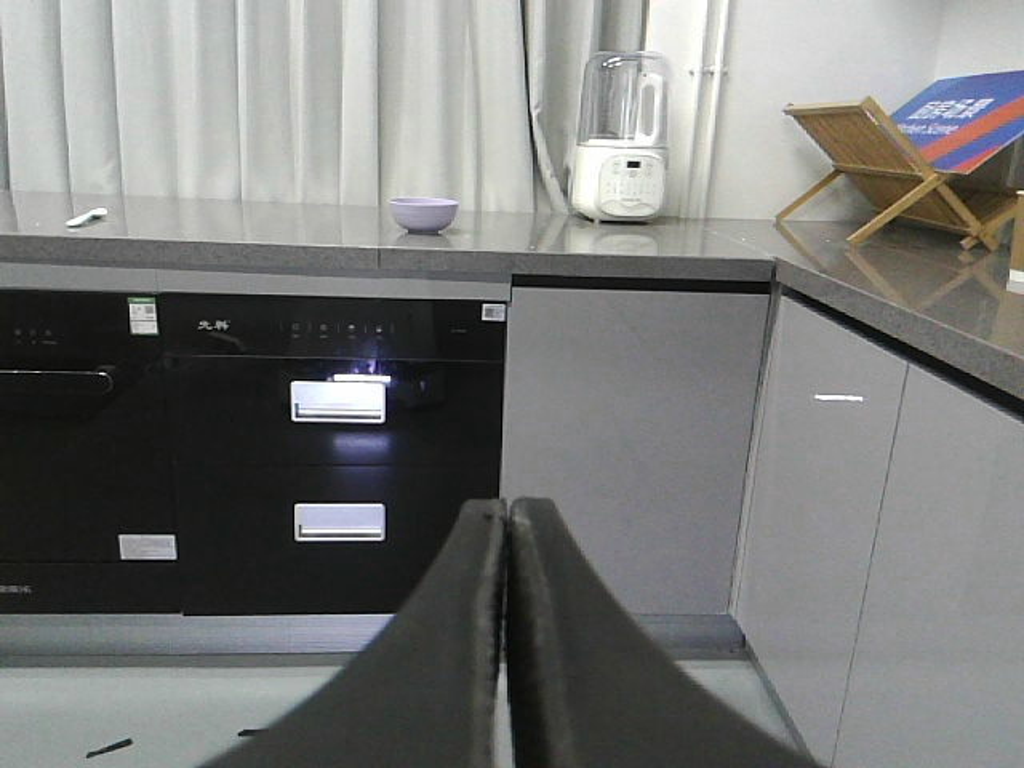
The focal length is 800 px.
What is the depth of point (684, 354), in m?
1.426
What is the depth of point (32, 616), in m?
1.512
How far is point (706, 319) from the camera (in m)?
1.408
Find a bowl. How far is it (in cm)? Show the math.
Position in the image: (421, 215)
Edge pixels: (392, 215), (455, 215)
Apparent size = 455 - 392 = 63 px
Actual size ≈ 11.5 cm
Depth = focal length × actual size / apparent size = 800 × 11.5 / 63 = 146.0 cm
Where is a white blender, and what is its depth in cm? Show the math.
Position in the image: (620, 159)
Edge pixels: (617, 220), (620, 52)
Apparent size = √((620 - 617)² + (220 - 52)²) = 168 px
Actual size ≈ 36.5 cm
Depth = focal length × actual size / apparent size = 800 × 36.5 / 168 = 173.8 cm
